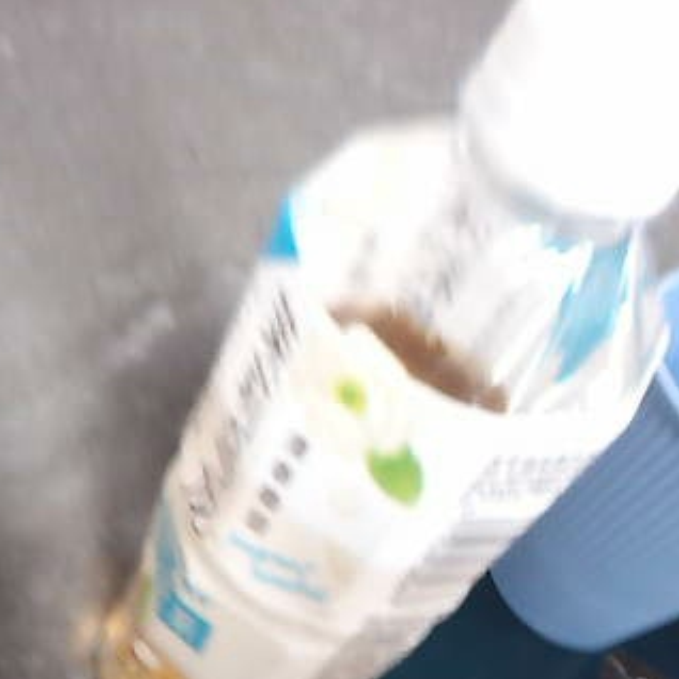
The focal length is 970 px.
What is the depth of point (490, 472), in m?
0.138
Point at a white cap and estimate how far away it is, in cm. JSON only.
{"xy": [609, 80], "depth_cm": 11.0}
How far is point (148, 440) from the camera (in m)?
0.317
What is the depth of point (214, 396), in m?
0.173
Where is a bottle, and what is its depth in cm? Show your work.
Position in the image: (445, 338)
Opposite edges: (274, 236), (552, 498)
Size in the image = √((552 - 274)² + (498 - 236)²) = 382 px
Real size ≈ 5.8 cm
Distance from the camera = focal length · real size / size in the image = 970 · 5.8 / 382 = 14.7 cm
